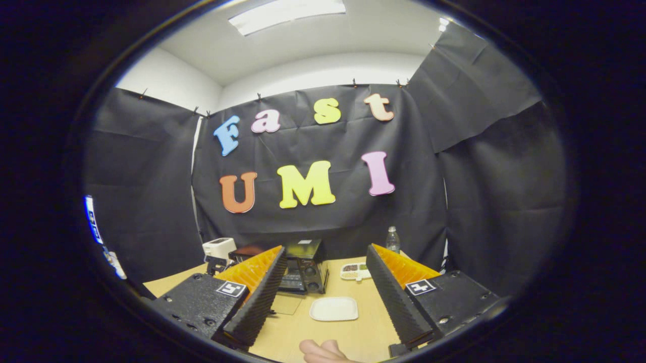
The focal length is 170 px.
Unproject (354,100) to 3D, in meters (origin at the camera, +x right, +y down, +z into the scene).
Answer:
(0.225, -0.748, 1.081)

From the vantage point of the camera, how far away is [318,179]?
100.3 cm

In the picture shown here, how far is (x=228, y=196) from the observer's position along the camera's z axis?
1.013 metres

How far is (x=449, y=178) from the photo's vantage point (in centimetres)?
78.1

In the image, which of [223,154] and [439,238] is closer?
[439,238]

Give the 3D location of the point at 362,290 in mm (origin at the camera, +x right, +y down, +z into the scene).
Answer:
(131, 427, 439)

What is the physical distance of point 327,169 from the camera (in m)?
1.010

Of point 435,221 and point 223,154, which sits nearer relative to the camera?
point 435,221

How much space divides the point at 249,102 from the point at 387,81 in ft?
4.160

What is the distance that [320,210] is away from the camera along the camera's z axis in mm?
961

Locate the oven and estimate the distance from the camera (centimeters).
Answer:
[303,272], 44.1 centimeters

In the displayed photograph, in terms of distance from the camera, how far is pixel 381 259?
11.4 cm

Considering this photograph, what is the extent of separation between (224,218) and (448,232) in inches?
61.81

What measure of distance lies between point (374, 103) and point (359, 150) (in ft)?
1.615

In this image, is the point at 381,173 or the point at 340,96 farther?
the point at 340,96

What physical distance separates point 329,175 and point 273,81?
1420 mm

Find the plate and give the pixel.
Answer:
[334,308]

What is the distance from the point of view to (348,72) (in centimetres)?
123.2

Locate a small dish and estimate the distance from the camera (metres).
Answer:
[355,270], 0.582 metres

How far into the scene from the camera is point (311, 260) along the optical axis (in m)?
0.439
